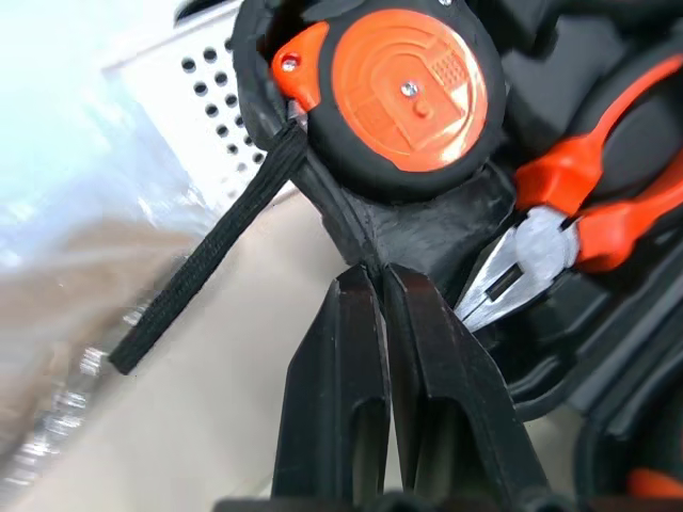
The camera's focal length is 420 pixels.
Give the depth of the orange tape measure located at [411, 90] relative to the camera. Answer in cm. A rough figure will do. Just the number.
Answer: 10
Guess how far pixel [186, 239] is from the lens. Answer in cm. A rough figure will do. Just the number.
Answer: 25
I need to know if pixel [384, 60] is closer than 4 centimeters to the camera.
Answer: no
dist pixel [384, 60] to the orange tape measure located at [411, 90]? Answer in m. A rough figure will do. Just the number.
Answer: 0.01
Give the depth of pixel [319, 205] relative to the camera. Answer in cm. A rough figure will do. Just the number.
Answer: 10
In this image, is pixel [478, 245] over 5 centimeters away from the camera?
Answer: yes
